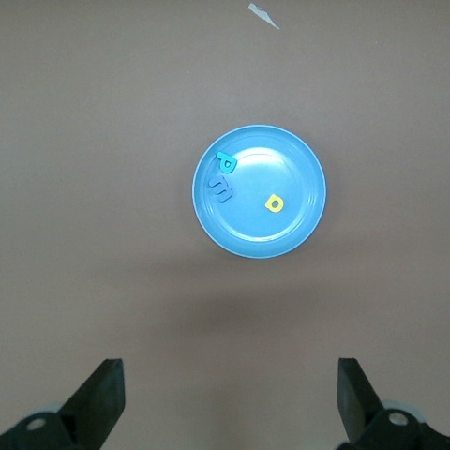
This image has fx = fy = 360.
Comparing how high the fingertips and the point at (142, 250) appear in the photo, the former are lower.
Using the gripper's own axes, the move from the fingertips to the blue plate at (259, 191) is 2cm to the right, 8cm up and 40cm forward.
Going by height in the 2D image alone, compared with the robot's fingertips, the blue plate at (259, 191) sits higher.
